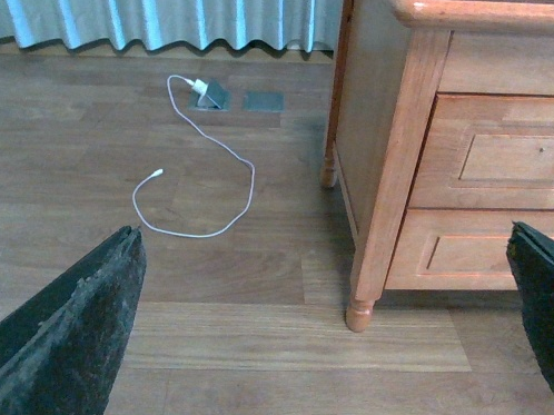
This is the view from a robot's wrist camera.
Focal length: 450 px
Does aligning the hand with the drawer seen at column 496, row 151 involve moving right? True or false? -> True
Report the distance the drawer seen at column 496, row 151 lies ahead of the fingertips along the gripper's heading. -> Approx. 334 mm.
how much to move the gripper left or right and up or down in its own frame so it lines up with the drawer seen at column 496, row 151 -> 228 mm to the right; 164 mm down.
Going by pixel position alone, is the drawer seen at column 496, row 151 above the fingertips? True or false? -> True.
